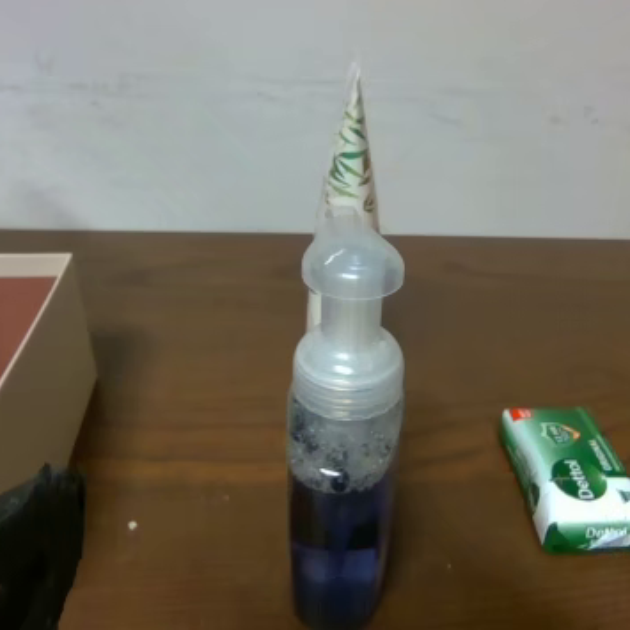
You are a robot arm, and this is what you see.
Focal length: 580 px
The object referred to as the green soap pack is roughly 0.084m long.
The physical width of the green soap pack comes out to 0.054m.
